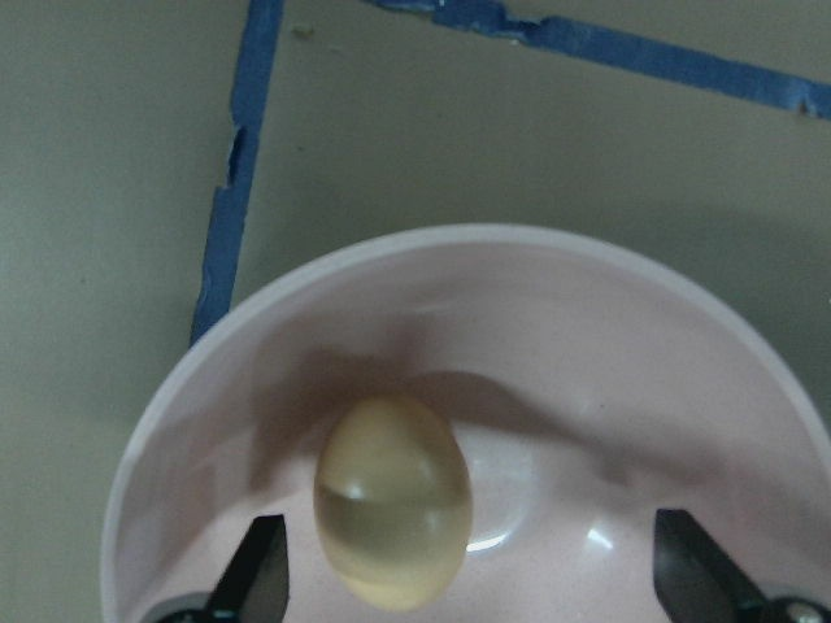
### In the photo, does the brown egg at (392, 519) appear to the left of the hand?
yes

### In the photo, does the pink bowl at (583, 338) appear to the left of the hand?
no

